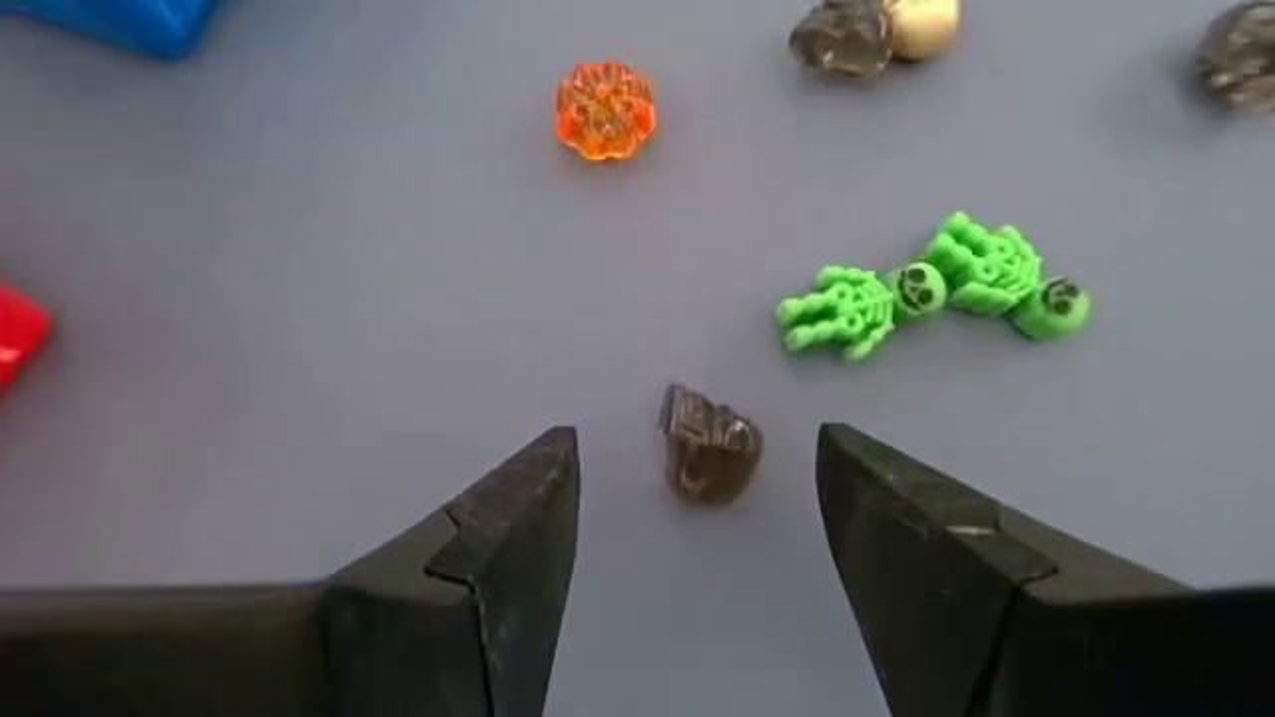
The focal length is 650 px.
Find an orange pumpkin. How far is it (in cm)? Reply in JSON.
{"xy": [602, 108], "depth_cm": 14.3}
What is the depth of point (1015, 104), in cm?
15.3
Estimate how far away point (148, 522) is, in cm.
13.2
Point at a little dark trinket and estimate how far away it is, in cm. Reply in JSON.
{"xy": [708, 443], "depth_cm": 12.7}
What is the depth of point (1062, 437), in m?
0.135
